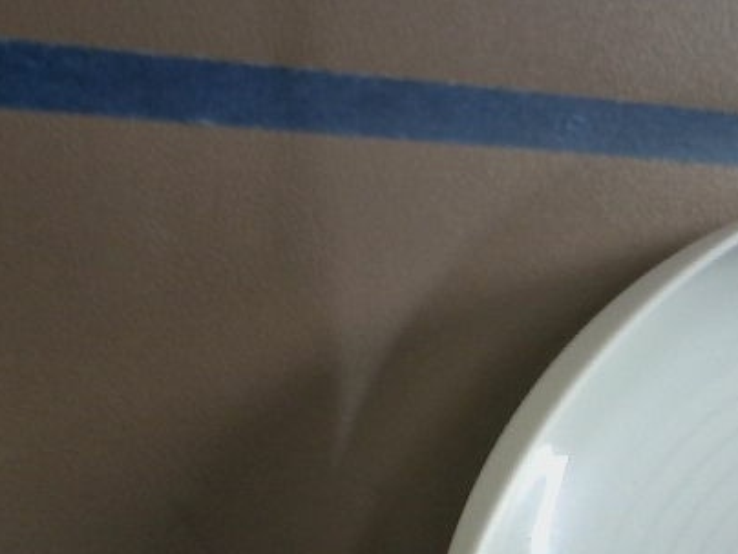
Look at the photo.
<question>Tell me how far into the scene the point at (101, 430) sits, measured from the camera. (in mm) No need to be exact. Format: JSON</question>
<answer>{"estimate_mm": 153}</answer>
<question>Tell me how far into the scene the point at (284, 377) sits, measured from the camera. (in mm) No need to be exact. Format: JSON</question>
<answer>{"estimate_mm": 161}</answer>
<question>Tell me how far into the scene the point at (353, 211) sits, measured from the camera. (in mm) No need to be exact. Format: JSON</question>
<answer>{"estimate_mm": 160}</answer>
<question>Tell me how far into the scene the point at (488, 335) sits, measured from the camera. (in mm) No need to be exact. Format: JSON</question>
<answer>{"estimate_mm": 173}</answer>
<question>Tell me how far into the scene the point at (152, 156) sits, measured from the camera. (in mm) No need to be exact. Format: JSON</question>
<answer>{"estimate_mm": 147}</answer>
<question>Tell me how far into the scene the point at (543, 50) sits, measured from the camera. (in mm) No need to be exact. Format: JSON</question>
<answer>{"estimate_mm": 166}</answer>
